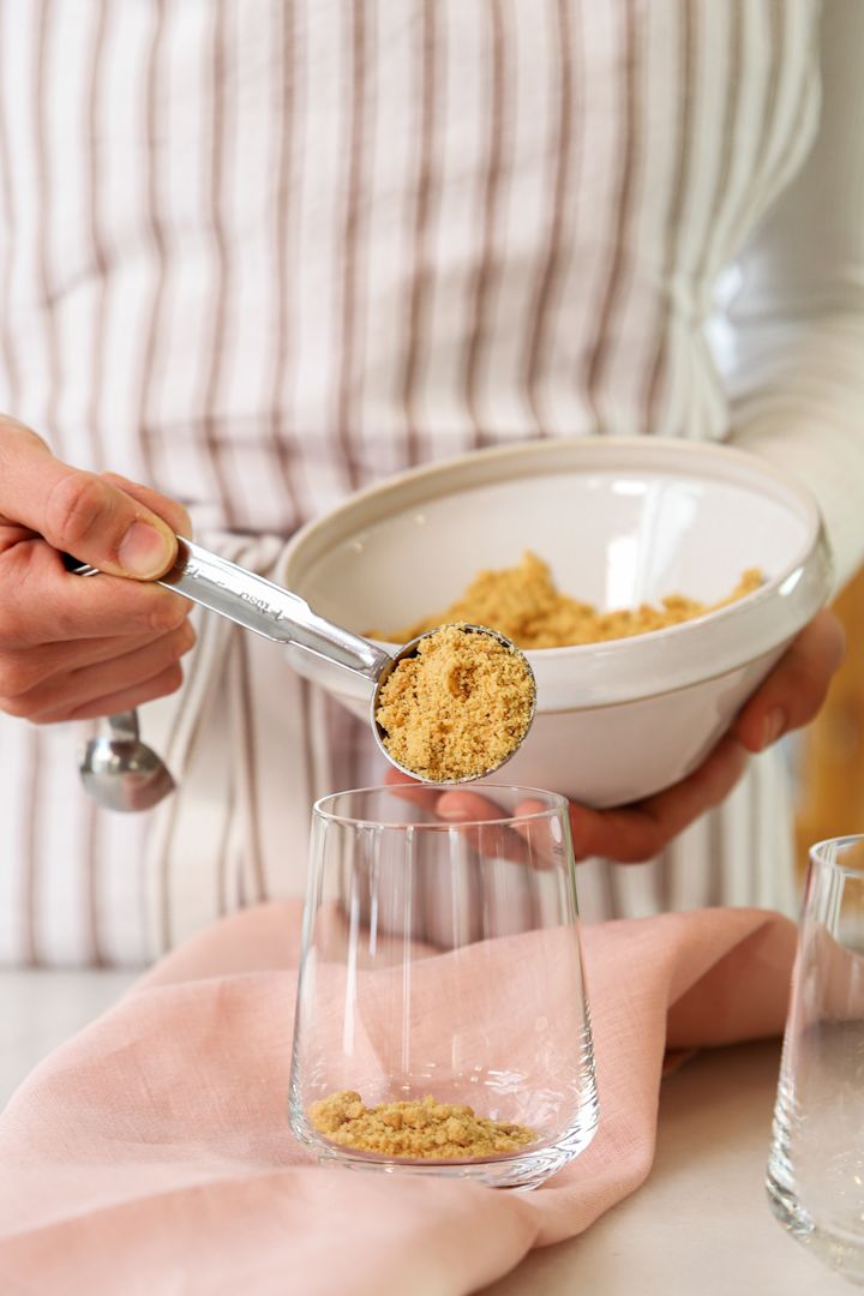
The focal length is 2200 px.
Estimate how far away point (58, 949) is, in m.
0.827
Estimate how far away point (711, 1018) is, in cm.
66.3
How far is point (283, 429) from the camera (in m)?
0.796
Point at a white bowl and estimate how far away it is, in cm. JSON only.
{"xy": [598, 562], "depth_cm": 76.4}
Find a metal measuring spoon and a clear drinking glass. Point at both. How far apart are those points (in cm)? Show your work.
Metal measuring spoon: at (291, 622), depth ≈ 61.3 cm
Clear drinking glass: at (445, 975), depth ≈ 57.3 cm
Offset across the image ≈ 10.2 cm
Depth offset = 61.3 − 57.3 = 4.0 cm
Distance = √(offset across the image² + depth offset²) = √(10.2² + 4.0²) = 11.0 cm
